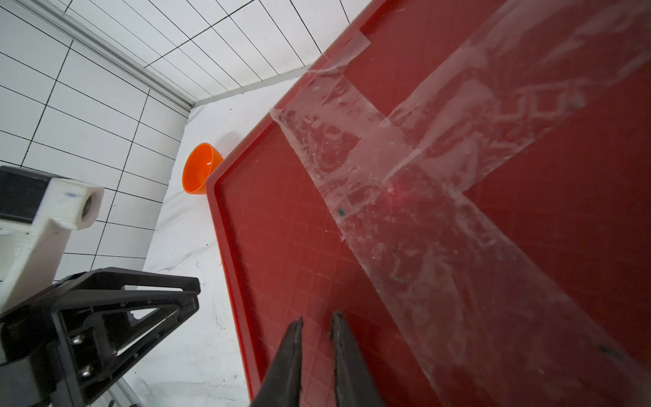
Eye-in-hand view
the spot at pixel x=314, y=309 distance from lens:
11cm
the spot at pixel x=175, y=124 distance from lens:
72cm
the spot at pixel x=151, y=133 distance from lens:
67cm
the spot at pixel x=492, y=226 distance from lens:
8cm
the spot at pixel x=440, y=110 distance from lens:
10cm
the spot at pixel x=119, y=178 distance from lens:
62cm
measured distance the spot at pixel x=338, y=238 to the spot at pixel x=175, y=124:
81cm
the spot at pixel x=151, y=133 / the spot at pixel x=492, y=226 distance:
84cm
